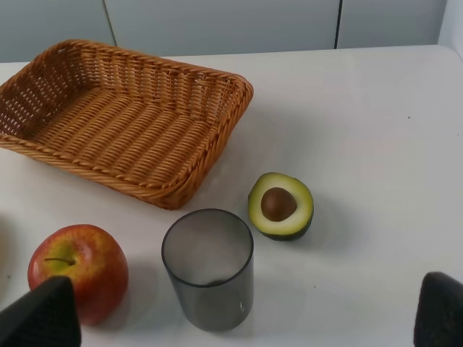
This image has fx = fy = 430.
- Before I do anything, I need to know how wide the halved avocado is.
- 2.7 inches
- Checking: how far is the translucent grey cup from my camera right now?
- 15.8 inches
- The red apple and the halved avocado: which is further from the camera?
- The halved avocado
